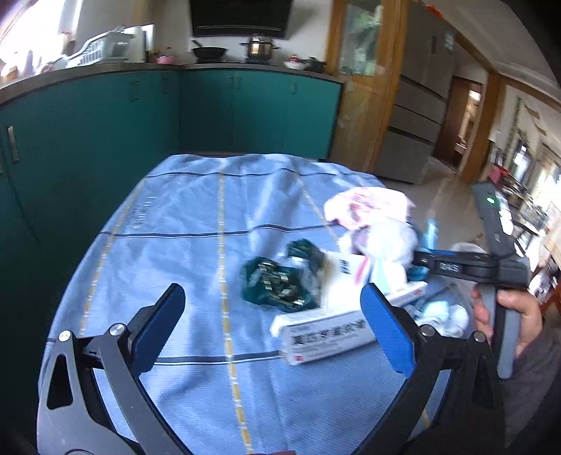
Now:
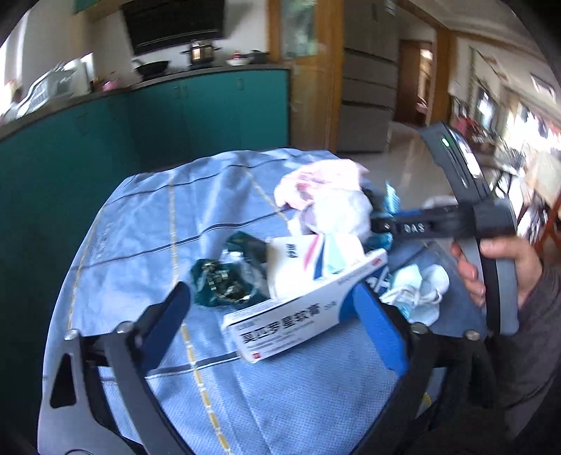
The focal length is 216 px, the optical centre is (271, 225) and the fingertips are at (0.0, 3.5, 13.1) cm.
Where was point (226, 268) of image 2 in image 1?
[287, 271]
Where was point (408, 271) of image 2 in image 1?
[438, 305]
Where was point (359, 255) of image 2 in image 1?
[403, 283]
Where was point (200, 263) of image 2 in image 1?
[258, 260]
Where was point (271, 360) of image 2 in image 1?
[308, 364]
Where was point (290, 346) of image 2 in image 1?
[330, 354]
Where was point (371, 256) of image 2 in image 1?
[414, 286]
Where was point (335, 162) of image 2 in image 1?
[386, 191]
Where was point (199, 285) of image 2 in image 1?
[251, 281]
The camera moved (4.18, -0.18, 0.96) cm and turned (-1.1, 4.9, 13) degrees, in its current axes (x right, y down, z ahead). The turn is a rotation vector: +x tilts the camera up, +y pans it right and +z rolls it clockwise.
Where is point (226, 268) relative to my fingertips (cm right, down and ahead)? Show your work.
Match in image 1: (287, 271)
Lens distortion: small
Without the rotation = (287, 271) rotated by (1.1, -4.9, -13) degrees = (278, 264)
Parallax in x = 278 - 226 = 52 px
Pixels from centre = 278 - 271 = 7 px
Depth = (focal length · move right - pixels from centre · move ahead) / parallax = (216 · 4.18 - 7 · 0.96) / 52 = (902.88 - 6.72) / 52 = 896.16 / 52 = 17.2 cm
Right of the camera = (x - centre x) · depth / focal length = (226 - 271) · 17.2 / 216 = -3.6 cm
Down from the camera = (y - centre y) · depth / focal length = (268 - 225) · 17.2 / 216 = 3.4 cm
Offset = (right, down, depth) - fingertips = (-3.6, 3.4, 17.2) - (0.0, 3.5, 13.1) = (-3.6, -0.1, 4.1) cm
If I closed now, would that point be between the fingertips? no
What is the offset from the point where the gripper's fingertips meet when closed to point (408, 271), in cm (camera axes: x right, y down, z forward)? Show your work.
Match in image 1: (438, 305)
Lens distortion: too large to triangulate
Depth by eye ≈ 15.3 cm
Right of the camera ≈ 11.6 cm
Down from the camera ≈ 3.9 cm
Offset = (right, down, depth) - fingertips = (11.6, 3.9, 15.3) - (0.0, 3.5, 13.1) = (11.6, 0.4, 2.2) cm
If I closed now, would that point be between the fingertips? no
